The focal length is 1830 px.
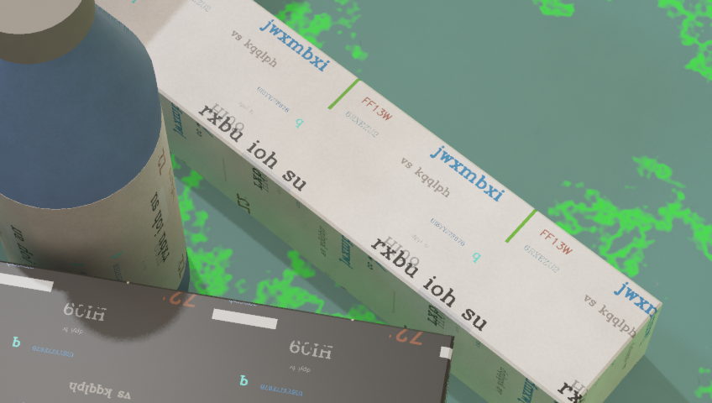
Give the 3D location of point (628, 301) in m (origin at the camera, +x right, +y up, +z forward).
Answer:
(0.078, -0.029, 0.526)

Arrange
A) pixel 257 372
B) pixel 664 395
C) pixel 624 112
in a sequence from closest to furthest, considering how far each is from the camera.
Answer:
pixel 257 372, pixel 664 395, pixel 624 112

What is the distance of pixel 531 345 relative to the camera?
1.704ft

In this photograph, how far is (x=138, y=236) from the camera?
50.3 cm

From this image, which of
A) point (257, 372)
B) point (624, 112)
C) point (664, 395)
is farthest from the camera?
point (624, 112)

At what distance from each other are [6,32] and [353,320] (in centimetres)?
12.1

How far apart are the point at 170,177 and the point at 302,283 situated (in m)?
0.077

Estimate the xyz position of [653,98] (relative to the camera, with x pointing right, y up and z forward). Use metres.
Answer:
(0.098, 0.034, 0.602)

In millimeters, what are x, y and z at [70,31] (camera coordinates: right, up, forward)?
(-67, 40, 428)

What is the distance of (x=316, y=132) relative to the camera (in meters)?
0.552

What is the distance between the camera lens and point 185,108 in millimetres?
555

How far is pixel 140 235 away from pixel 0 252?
0.089 meters

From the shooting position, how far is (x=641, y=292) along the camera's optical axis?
52.7 centimetres

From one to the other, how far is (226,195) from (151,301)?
107 mm

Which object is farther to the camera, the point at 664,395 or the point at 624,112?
the point at 624,112

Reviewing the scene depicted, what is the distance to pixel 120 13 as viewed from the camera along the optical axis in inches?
22.49

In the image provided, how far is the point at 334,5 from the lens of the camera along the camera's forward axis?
61.9cm

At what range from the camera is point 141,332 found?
0.477 m

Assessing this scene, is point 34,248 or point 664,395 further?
point 664,395

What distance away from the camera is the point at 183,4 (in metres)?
0.573

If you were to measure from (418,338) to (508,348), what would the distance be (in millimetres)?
51

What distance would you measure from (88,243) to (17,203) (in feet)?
0.086
